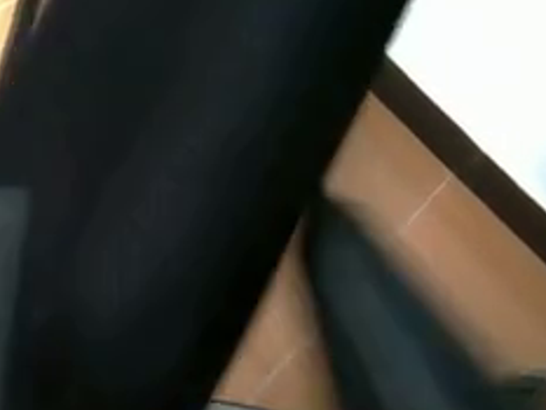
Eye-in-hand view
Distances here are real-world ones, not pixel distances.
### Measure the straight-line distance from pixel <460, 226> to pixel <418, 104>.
27 cm

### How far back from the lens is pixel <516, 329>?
Looks like 163 cm.

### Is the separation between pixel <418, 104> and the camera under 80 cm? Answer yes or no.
No

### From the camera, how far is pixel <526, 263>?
Estimated at 172 cm.

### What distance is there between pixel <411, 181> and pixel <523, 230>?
approx 25 cm

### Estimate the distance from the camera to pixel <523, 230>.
That's 173 cm.

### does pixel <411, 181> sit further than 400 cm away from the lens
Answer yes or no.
No

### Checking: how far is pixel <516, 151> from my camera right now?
165 cm, roughly.

